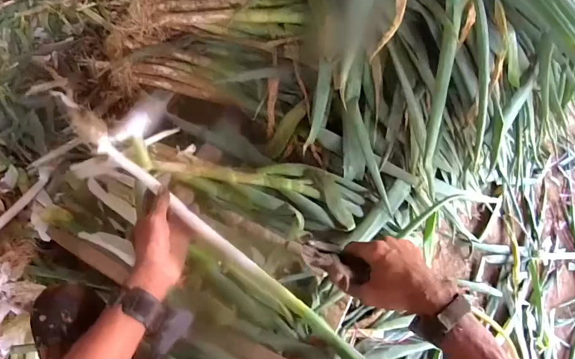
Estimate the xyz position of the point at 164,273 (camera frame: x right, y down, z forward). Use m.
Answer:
(-0.151, 0.117, 0.441)

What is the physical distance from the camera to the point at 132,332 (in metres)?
0.391

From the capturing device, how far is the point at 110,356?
1.170 ft

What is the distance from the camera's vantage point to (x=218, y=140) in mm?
738

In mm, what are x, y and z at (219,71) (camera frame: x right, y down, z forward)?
(-128, -215, 722)

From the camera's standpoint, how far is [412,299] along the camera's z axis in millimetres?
402

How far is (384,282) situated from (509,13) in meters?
0.513

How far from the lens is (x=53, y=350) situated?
14.53 inches

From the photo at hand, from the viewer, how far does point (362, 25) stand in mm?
519

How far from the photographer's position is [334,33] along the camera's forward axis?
1.941 ft

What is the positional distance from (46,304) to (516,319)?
1140mm

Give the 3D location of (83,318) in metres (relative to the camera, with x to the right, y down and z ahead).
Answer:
(-0.253, 0.177, 0.405)

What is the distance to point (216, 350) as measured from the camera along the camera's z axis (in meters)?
0.548

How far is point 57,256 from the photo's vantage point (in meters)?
0.851
